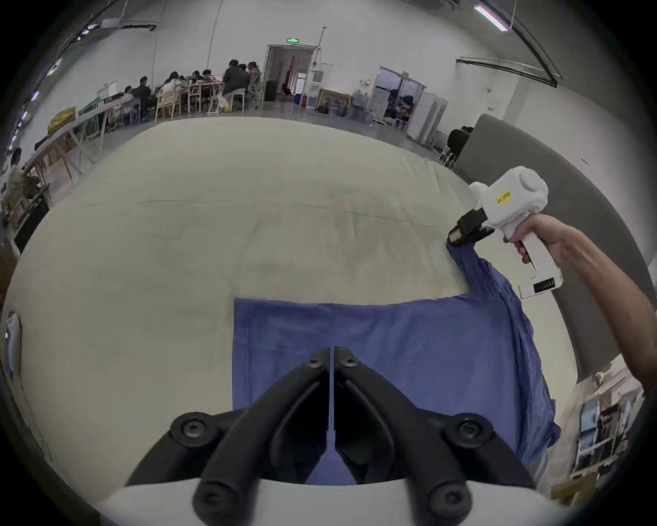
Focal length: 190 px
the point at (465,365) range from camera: 20.4 centimetres.
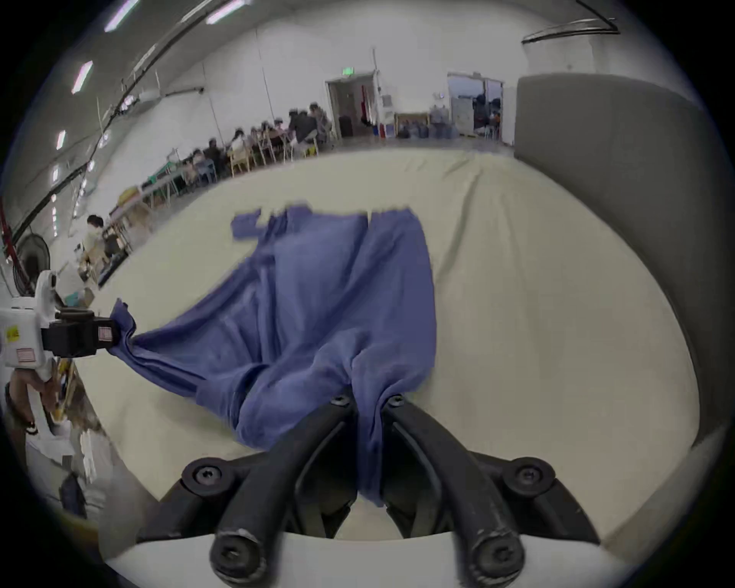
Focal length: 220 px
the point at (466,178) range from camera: 56.7 centimetres.
